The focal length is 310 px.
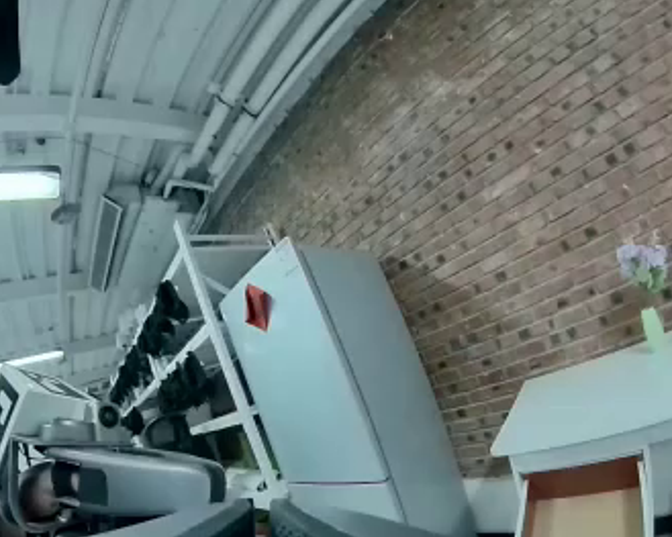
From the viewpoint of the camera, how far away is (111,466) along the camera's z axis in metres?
0.11

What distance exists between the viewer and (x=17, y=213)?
1.76 meters

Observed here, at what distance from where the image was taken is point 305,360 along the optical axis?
1.04 m

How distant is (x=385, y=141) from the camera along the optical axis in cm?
159.6

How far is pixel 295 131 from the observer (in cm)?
197.0

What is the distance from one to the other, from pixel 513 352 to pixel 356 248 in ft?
2.97

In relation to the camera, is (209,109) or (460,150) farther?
(209,109)

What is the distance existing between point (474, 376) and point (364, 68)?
1644 mm

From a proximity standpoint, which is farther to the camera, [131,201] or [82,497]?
[131,201]

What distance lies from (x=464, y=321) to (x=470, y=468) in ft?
2.30

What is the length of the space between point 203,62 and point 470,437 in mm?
2627

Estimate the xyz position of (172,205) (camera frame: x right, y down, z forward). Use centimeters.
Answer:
(-123.3, -54.3, 221.0)

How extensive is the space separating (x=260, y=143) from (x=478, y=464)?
2.32 meters

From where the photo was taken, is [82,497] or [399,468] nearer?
[82,497]

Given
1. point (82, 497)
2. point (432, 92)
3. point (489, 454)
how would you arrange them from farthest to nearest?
point (432, 92) > point (489, 454) > point (82, 497)

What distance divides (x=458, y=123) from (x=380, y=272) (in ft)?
2.50

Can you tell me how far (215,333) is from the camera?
1.30 meters

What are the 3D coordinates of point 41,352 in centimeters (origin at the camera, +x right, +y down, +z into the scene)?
(-398.2, 95.3, 289.8)

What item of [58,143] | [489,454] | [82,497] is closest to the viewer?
[82,497]

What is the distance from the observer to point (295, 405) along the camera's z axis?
3.503ft

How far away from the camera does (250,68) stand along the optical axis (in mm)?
1558

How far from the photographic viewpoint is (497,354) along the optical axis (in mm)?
1261

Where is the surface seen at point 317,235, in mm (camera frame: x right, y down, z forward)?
(-104, -194, 1855)
